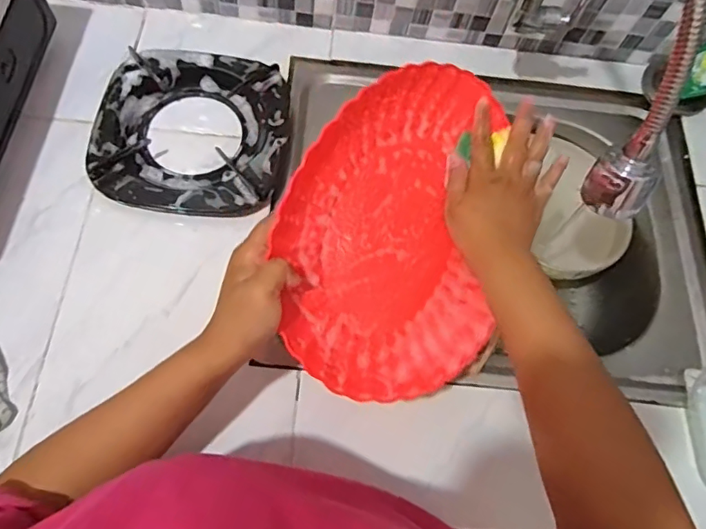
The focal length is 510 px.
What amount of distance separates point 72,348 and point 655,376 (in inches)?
23.56

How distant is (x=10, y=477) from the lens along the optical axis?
35.7cm

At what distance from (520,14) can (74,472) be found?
59.4 cm

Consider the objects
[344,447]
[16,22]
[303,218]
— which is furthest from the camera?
[16,22]

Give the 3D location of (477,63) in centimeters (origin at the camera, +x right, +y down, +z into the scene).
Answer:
(16.6, -26.8, 69.3)

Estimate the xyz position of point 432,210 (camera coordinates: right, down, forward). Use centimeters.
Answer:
(7.3, -5.1, 48.0)

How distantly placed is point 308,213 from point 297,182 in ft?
0.116

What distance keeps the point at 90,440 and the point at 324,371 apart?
0.182m

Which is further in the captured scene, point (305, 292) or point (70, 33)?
point (70, 33)

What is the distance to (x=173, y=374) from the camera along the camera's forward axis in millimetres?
378

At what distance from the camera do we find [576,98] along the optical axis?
2.190ft

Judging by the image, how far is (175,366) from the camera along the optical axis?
0.380 metres

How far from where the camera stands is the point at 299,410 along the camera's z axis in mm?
492

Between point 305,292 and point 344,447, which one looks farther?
point 344,447

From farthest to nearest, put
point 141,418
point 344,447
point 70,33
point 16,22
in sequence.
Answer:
point 70,33
point 16,22
point 344,447
point 141,418

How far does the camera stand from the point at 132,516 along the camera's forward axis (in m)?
0.257

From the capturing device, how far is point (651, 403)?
0.527 meters

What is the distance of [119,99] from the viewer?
1.914 ft

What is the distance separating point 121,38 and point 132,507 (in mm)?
588

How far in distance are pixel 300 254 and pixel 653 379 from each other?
0.401m

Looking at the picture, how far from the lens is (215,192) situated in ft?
1.811

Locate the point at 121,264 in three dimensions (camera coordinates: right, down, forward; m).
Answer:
(-0.246, 0.000, 0.530)

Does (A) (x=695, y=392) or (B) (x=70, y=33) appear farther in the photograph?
(B) (x=70, y=33)
